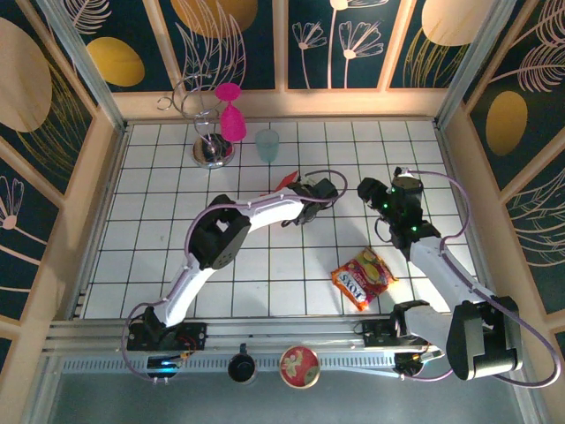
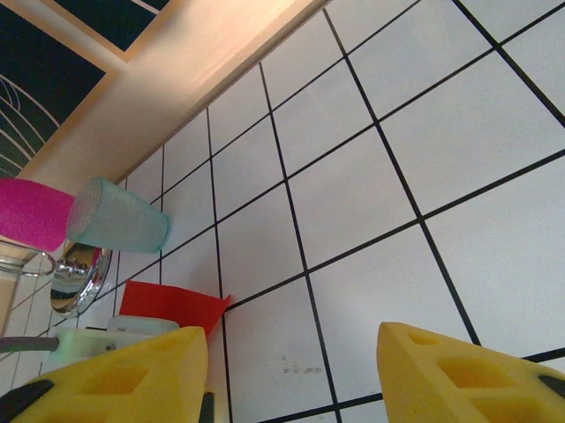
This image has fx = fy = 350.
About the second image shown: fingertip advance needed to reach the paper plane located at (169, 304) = 7.9 in.
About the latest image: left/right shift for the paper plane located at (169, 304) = Left 4.5 in.
